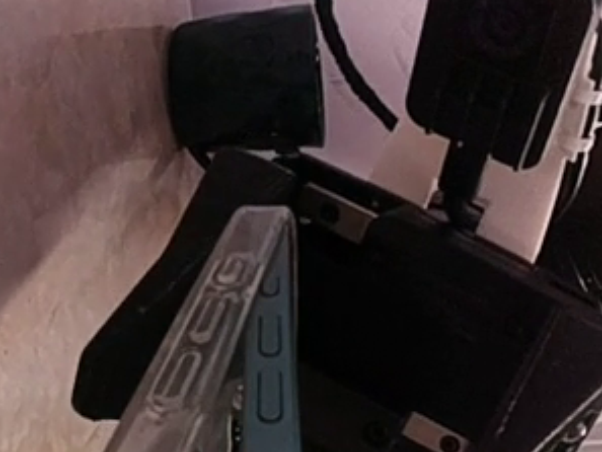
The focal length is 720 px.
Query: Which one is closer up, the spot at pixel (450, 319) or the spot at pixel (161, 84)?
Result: the spot at pixel (450, 319)
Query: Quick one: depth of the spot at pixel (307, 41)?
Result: approximately 39.5 centimeters
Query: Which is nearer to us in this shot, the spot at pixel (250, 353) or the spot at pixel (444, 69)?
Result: the spot at pixel (250, 353)
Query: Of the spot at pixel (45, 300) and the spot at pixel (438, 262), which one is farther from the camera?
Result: the spot at pixel (45, 300)
